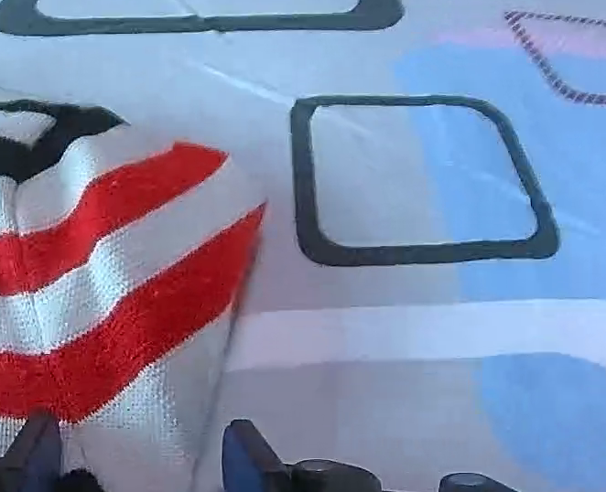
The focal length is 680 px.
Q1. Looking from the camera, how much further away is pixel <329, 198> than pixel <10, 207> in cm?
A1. Roughly 5.5 cm.

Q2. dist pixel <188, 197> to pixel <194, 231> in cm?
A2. Around 1.4 cm, point to point.

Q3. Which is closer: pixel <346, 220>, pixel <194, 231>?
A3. Pixel <194, 231> is closer.

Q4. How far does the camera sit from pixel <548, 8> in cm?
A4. It's 41.9 cm away.

